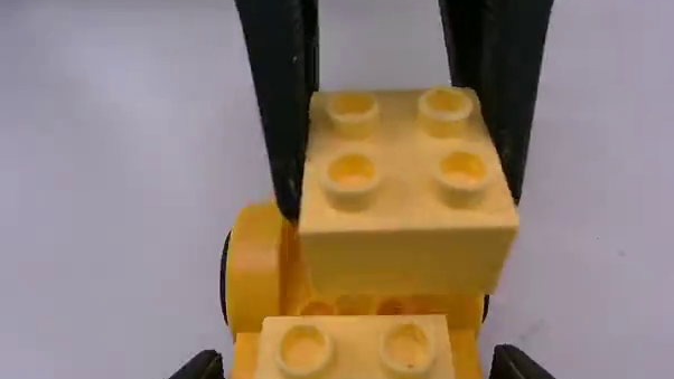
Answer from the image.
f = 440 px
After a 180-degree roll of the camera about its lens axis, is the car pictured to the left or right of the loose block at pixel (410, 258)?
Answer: right
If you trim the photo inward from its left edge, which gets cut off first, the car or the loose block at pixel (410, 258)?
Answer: the car
